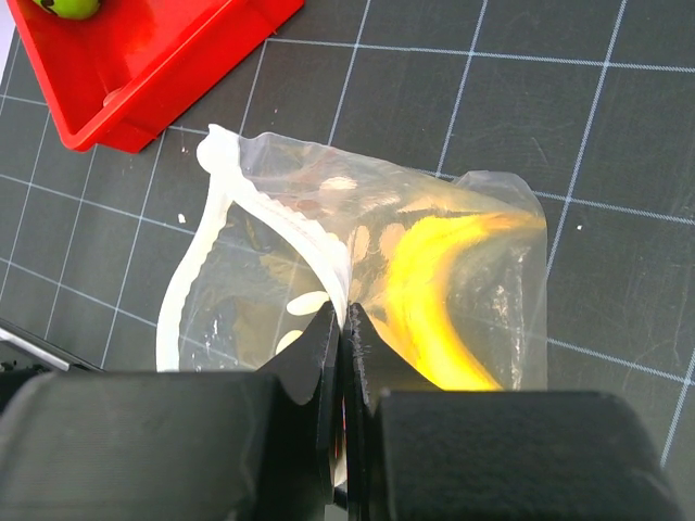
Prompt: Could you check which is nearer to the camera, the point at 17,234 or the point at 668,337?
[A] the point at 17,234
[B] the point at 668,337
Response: B

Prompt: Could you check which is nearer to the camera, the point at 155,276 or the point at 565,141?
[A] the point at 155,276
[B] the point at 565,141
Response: B

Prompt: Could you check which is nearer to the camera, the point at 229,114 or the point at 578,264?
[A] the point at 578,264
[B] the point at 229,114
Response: A

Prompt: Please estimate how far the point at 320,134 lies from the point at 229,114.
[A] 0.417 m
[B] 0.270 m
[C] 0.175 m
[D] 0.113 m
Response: D

